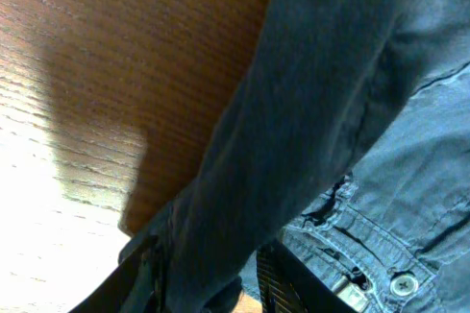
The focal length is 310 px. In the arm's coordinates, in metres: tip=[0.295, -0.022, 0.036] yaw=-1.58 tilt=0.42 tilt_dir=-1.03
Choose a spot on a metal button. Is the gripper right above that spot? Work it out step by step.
Metal button: at (400, 284)
Spot straight below the gripper: (172, 194)
Gap right in the image ~ 0.117 m
Gap up in the image ~ -0.059 m
Image right, in the arm's axes = (cos(yaw), sin(yaw)) = (cos(-1.58), sin(-1.58)) = (-0.009, -1.000)
Image up, in the arm's axes = (-sin(yaw), cos(yaw)) = (1.000, -0.009)
Move = gap right * image right + gap up * image up = 0.117 * (-0.009, -1.000) + (-0.059) * (1.000, -0.009) = (-0.060, -0.116) m
Goal = tip + move = (0.295, -0.022) + (-0.060, -0.116) = (0.235, -0.138) m
Distance to move = sqrt((-0.060)**2 + (-0.116)**2) = 0.131 m
Lined up (within 0.02 m)? 0.131 >= 0.02, so no
